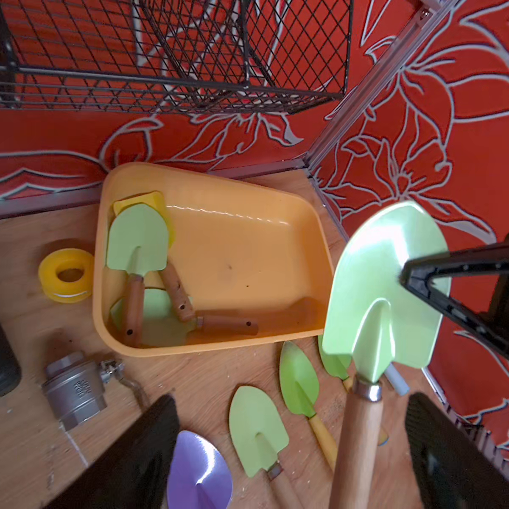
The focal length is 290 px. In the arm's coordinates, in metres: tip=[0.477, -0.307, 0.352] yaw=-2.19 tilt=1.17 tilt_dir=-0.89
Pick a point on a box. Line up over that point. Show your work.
Box: at (243, 264)
Going straight down, the gripper lands at: (139, 448)
Offset right in the picture ~ 0.095 m
Offset up in the picture ~ 0.252 m
Picture right, in the arm's axes = (cos(yaw), sin(yaw)) = (cos(-2.19), sin(-2.19)) = (-0.580, -0.814)
Picture up, in the arm's axes = (-sin(yaw), cos(yaw)) = (0.814, -0.580)
Move = offset right * picture right + offset up * picture up = 0.095 * (-0.580, -0.814) + 0.252 * (0.814, -0.580) = (0.150, -0.223) m
Target = tip + move = (0.477, -0.307) + (0.150, -0.223) = (0.627, -0.530) m
Distance to move = sqrt(0.150**2 + (-0.223)**2) = 0.269 m
Lined up before the move (within 0.02 m)? 0.269 >= 0.02, so no
